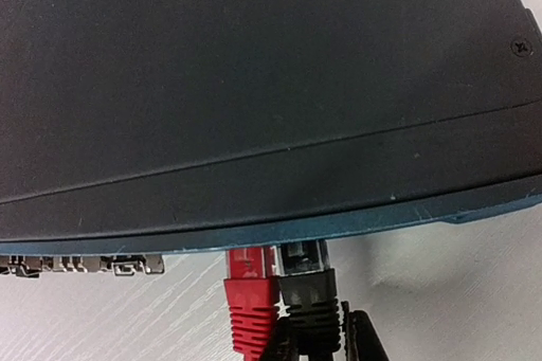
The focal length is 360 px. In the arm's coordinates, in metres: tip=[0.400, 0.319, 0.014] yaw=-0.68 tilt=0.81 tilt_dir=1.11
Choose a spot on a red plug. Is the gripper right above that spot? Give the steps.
Red plug: pixel (248, 296)
Going straight down, the gripper lands at: (320, 330)
Offset right in the image ≈ -0.015 m
Offset up in the image ≈ 0.011 m
Image right, in the arm's axes = (cos(yaw), sin(yaw)) = (cos(-0.68), sin(-0.68)) = (0.778, -0.629)
Image up, in the arm's axes = (-sin(yaw), cos(yaw)) = (0.629, 0.778)
Move = offset right × image right + offset up × image up = -0.015 × (0.778, -0.629) + 0.011 × (0.629, 0.778) = (-0.005, 0.018) m
Goal = tip + move = (0.400, 0.319) + (-0.005, 0.018) = (0.395, 0.337) m
Distance to move = √((-0.005)² + 0.018²) = 0.019 m
Lined up (within 0.02 m)? 0.019 < 0.02, so yes
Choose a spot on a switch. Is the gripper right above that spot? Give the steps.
Switch: pixel (257, 49)
Going straight down, the gripper lands at: (320, 330)
Offset right in the image ≈ -0.007 m
Offset up in the image ≈ 0.069 m
Image right, in the arm's axes = (cos(yaw), sin(yaw)) = (cos(-0.68), sin(-0.68)) = (0.778, -0.629)
Image up, in the arm's axes = (-sin(yaw), cos(yaw)) = (0.629, 0.778)
Move = offset right × image right + offset up × image up = -0.007 × (0.778, -0.629) + 0.069 × (0.629, 0.778) = (0.038, 0.058) m
Goal = tip + move = (0.400, 0.319) + (0.038, 0.058) = (0.438, 0.377) m
Distance to move = √(0.038² + 0.058²) = 0.069 m
Lined up (within 0.02 m)? 0.069 ≥ 0.02, so no
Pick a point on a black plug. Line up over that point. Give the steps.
Black plug: pixel (306, 272)
Going straight down, the gripper lands at: (320, 330)
Offset right in the image ≈ 0.000 m
Offset up in the image ≈ 0.017 m
Image right, in the arm's axes = (cos(yaw), sin(yaw)) = (cos(-0.68), sin(-0.68)) = (0.778, -0.629)
Image up, in the arm's axes = (-sin(yaw), cos(yaw)) = (0.629, 0.778)
Move = offset right × image right + offset up × image up = 0.000 × (0.778, -0.629) + 0.017 × (0.629, 0.778) = (0.011, 0.013) m
Goal = tip + move = (0.400, 0.319) + (0.011, 0.013) = (0.411, 0.332) m
Distance to move = √(0.011² + 0.013²) = 0.017 m
Already lined up (within 0.02 m)? 0.017 < 0.02, so yes
